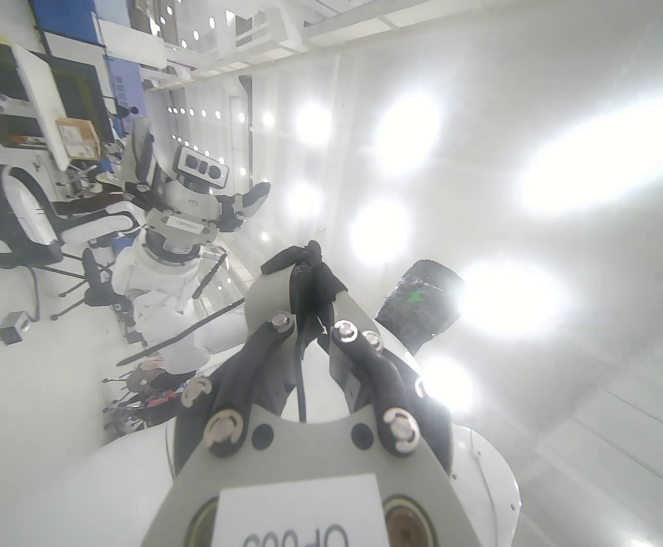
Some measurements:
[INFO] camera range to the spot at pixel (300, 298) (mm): 115
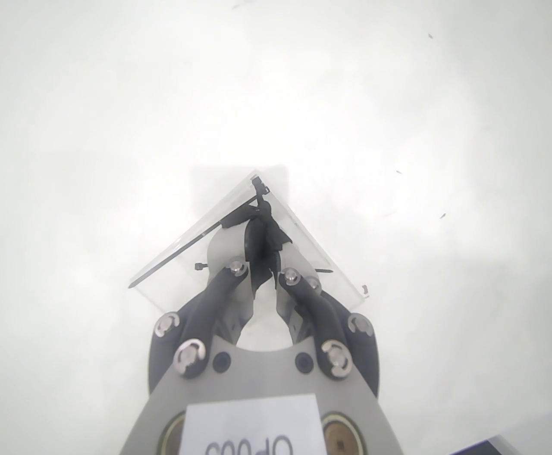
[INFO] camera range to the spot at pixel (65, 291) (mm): 156
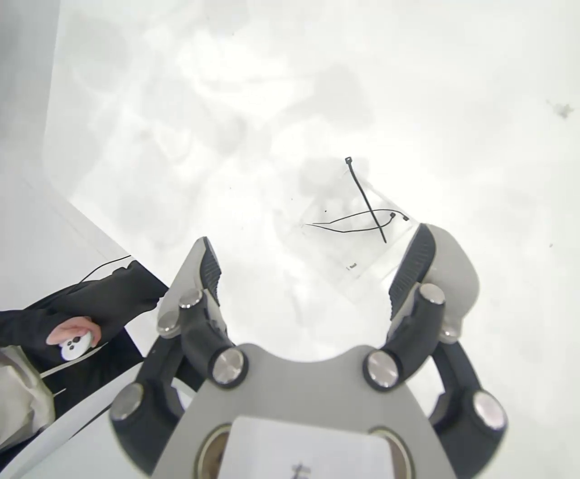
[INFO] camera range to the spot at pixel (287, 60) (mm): 193
